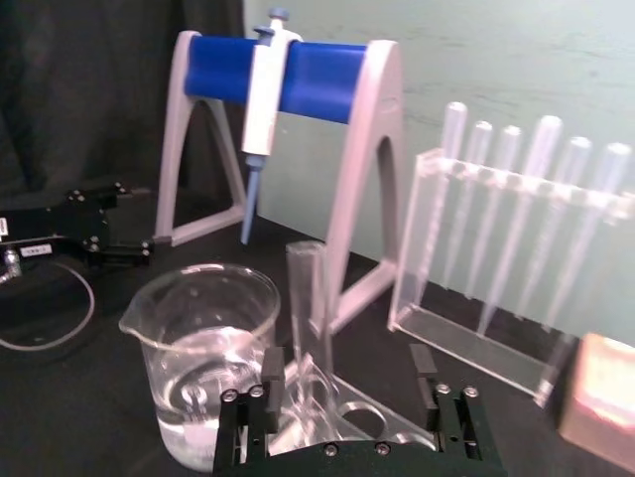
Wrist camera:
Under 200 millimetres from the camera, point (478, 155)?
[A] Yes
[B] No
B
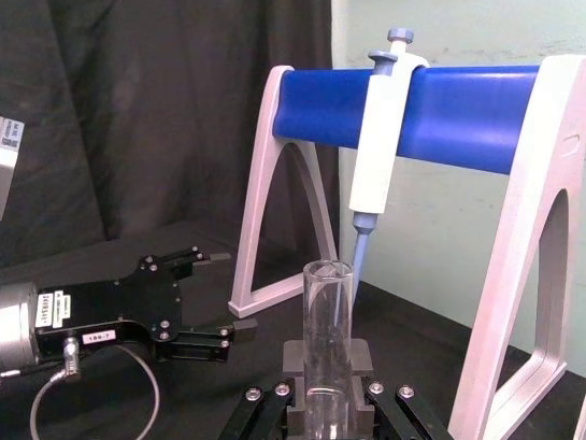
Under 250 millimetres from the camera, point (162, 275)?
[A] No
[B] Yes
A
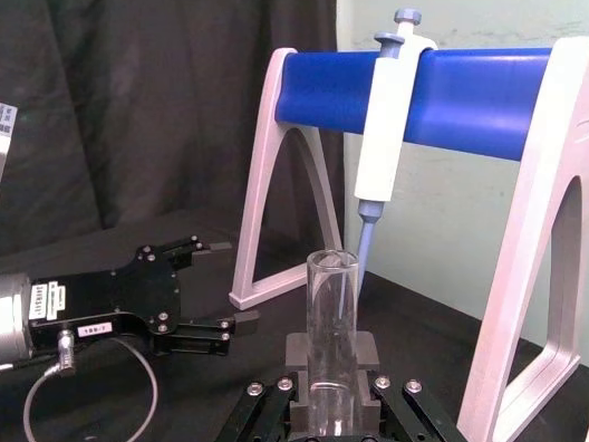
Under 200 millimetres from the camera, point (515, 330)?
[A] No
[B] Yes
A
